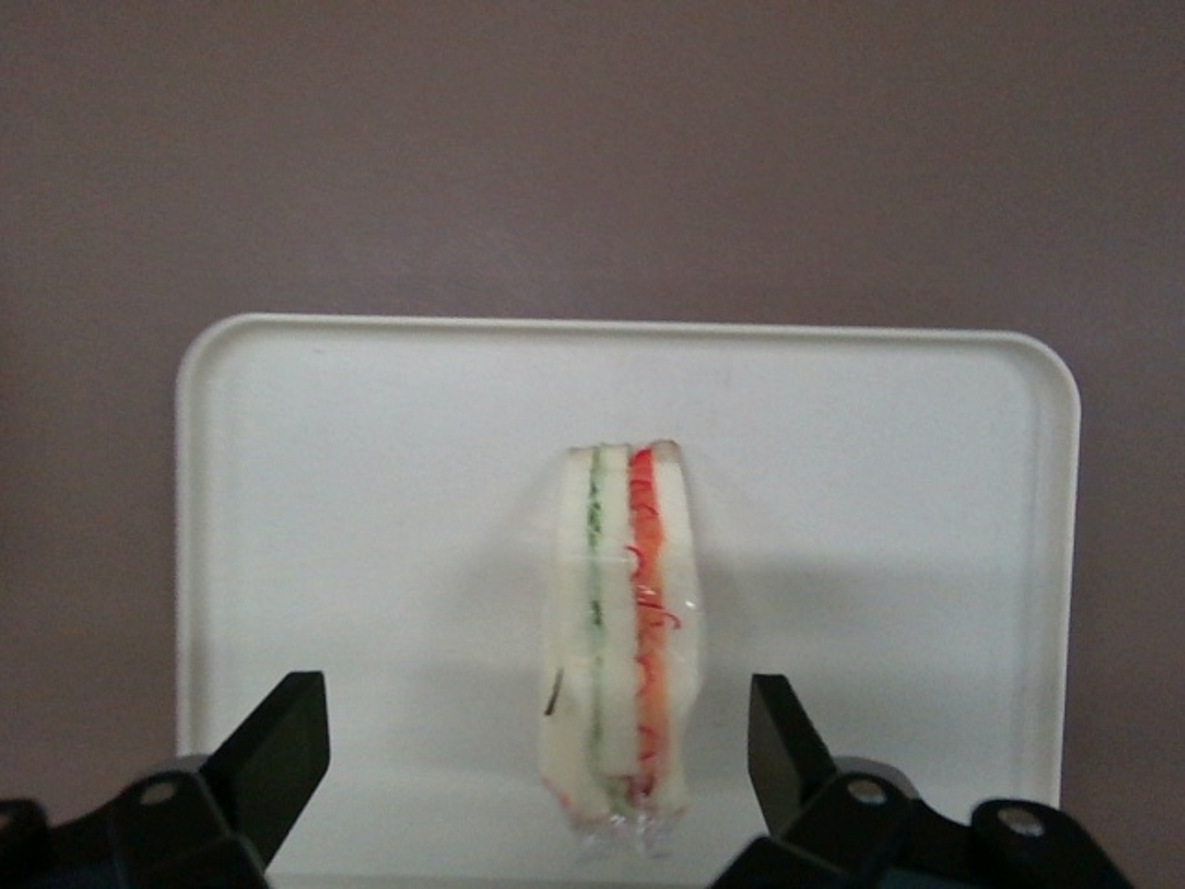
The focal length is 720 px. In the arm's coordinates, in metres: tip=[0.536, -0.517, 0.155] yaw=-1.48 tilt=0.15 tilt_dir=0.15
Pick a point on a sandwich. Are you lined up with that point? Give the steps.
Sandwich: at (624, 639)
Where the gripper would land: (560, 616)
Error right in the image ≈ 0.020 m
Error up in the image ≈ -0.007 m
Image right, in the arm's axes = (cos(yaw), sin(yaw)) = (cos(-1.48), sin(-1.48)) = (0.091, -0.996)
Image up, in the arm's axes = (-sin(yaw), cos(yaw)) = (0.996, 0.091)
Move = error right * image right + error up * image up = 0.020 * (0.091, -0.996) + (-0.007) * (0.996, 0.091) = (-0.005, -0.021) m
Goal = tip + move = (0.536, -0.517) + (-0.005, -0.021) = (0.531, -0.538) m
Distance to move = sqrt((-0.005)^2 + (-0.021)^2) = 0.022 m
Lined up (within 0.02 m)? 0.022 >= 0.02, so no
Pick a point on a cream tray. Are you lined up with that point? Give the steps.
Cream tray: at (352, 484)
Where the gripper would land: (560, 616)
Error right in the image ≈ -0.095 m
Error up in the image ≈ 0.039 m
Image right, in the arm's axes = (cos(yaw), sin(yaw)) = (cos(-1.48), sin(-1.48)) = (0.091, -0.996)
Image up, in the arm's axes = (-sin(yaw), cos(yaw)) = (0.996, 0.091)
Move = error right * image right + error up * image up = -0.095 * (0.091, -0.996) + 0.039 * (0.996, 0.091) = (0.030, 0.098) m
Goal = tip + move = (0.536, -0.517) + (0.030, 0.098) = (0.566, -0.419) m
Distance to move = sqrt(0.030^2 + 0.098^2) = 0.102 m
Lined up (within 0.02 m)? 0.102 >= 0.02, so no
